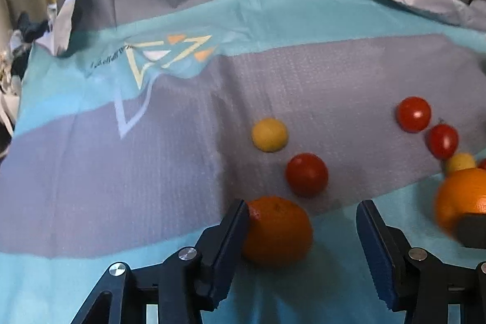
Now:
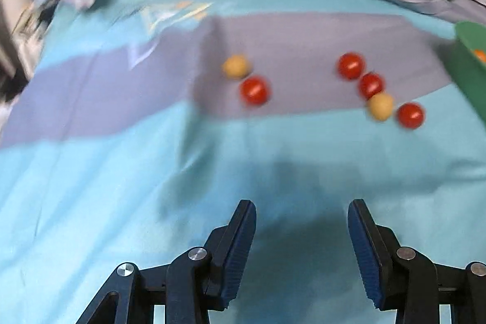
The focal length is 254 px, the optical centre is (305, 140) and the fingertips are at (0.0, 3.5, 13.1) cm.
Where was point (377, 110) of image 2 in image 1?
[462, 176]
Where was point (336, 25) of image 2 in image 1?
[376, 56]
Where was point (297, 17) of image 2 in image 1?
[330, 48]
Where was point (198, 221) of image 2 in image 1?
out of view
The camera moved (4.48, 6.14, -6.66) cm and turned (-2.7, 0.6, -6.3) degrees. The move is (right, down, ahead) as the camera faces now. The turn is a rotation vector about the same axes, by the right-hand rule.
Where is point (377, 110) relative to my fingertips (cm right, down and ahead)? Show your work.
Match in image 1: (462, 176)
Lens distortion: too large to triangulate
Depth ≈ 23.6 cm
Right of the camera ≈ 6.9 cm
Down from the camera ≈ -2.8 cm
From the fingertips = (right, down, depth) - fingertips = (6.9, -2.8, 23.6) - (0.0, 3.5, 13.1) = (6.9, -6.3, 10.5) cm
Would the fingertips close on that exact spot? no
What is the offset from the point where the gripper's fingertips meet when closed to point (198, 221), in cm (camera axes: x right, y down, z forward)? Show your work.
Match in image 1: out of view, so can't triangulate
Depth ≈ 13.6 cm
Right of the camera ≈ -6.3 cm
Down from the camera ≈ 4.8 cm
From the fingertips = (right, down, depth) - fingertips = (-6.3, 4.8, 13.6) - (0.0, 3.5, 13.1) = (-6.3, 1.3, 0.5) cm
Would the fingertips close on that exact spot? no
